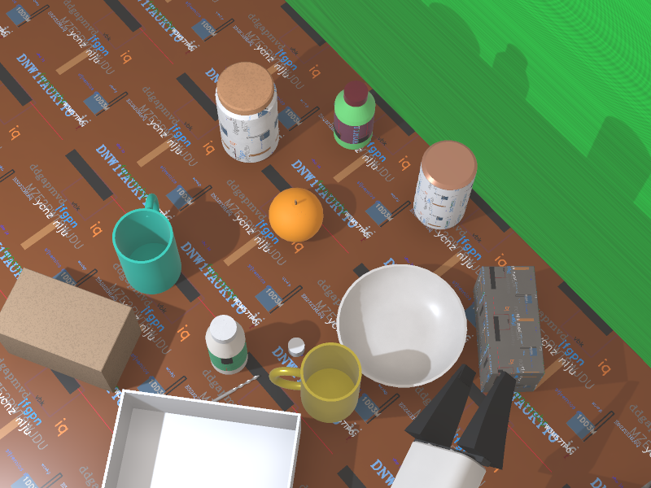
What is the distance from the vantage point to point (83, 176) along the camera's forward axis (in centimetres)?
148.1

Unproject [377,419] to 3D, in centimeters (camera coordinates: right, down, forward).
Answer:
(6.2, 20.7, 136.0)

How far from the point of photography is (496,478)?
1334 mm

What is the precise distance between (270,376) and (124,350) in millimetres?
178

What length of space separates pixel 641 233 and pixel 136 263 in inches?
31.38

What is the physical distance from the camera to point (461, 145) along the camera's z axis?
4.488 feet

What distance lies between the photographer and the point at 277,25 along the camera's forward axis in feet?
5.17

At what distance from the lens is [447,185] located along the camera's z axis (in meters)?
1.35

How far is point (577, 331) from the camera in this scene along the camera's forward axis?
4.616 feet

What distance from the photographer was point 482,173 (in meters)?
2.04

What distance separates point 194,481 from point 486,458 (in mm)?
363

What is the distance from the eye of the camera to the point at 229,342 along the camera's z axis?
129.6cm

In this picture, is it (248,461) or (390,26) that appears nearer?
(248,461)

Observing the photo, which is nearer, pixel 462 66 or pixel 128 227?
pixel 128 227

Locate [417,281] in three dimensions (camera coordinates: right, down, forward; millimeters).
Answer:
(113, 46, 1407)

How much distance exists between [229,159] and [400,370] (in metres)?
0.36

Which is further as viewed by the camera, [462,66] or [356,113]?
[462,66]
